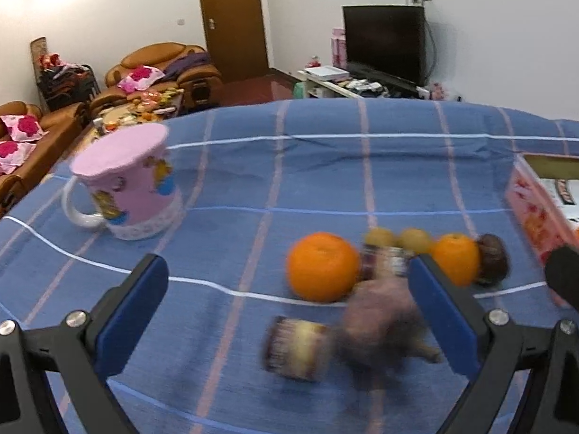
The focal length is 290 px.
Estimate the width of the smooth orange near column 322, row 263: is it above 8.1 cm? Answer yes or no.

no

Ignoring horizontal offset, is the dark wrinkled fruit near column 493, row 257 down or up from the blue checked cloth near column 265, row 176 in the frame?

down

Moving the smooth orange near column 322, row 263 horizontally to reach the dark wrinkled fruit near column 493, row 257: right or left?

right

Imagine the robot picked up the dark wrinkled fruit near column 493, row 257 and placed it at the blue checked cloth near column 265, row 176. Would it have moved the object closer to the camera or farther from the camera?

farther

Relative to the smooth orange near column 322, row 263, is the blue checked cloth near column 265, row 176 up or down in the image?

up

